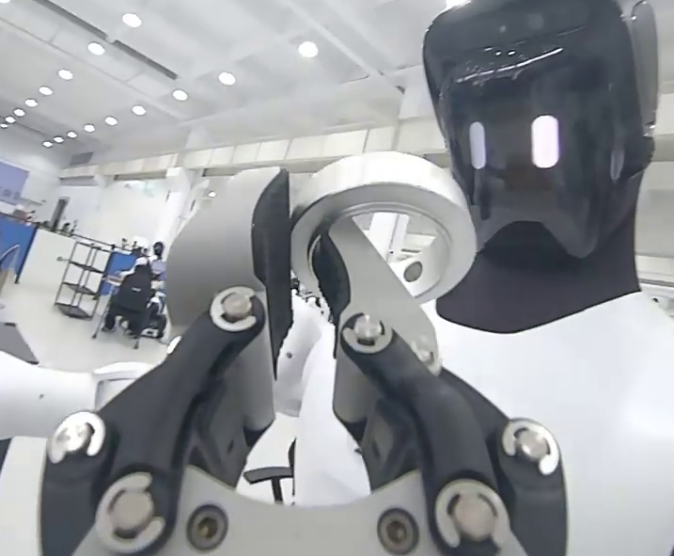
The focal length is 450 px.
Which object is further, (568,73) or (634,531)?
(568,73)

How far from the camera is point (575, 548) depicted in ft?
0.771

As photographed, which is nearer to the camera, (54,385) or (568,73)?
(568,73)

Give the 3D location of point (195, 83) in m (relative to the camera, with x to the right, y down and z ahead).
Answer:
(-2.410, -3.319, 7.178)

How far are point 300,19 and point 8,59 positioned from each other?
517.1cm

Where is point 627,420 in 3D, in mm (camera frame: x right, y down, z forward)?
(158, 77, 262)

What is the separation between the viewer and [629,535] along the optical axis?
0.235 metres

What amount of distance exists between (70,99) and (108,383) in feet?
28.782

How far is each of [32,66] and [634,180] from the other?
29.745 ft

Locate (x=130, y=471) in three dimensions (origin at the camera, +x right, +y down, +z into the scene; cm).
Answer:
(-3.0, 2.8, 6.5)

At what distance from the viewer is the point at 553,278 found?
1.188 ft

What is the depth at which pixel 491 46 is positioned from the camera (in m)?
0.318

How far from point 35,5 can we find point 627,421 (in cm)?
865.1

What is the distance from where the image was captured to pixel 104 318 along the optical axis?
5.021 m

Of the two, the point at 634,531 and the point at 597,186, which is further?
the point at 597,186

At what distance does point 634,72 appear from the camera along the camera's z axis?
0.284 m

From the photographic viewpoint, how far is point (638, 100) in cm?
29.5

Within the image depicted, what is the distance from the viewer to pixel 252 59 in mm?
6391

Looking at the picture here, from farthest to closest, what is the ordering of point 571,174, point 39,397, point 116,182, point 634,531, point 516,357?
point 116,182
point 39,397
point 571,174
point 516,357
point 634,531

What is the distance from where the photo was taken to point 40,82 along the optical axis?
6.962 meters

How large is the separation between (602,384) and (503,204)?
0.150 m

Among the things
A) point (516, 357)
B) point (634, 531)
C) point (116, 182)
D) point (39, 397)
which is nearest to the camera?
point (634, 531)

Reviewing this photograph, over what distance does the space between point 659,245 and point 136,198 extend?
8115mm
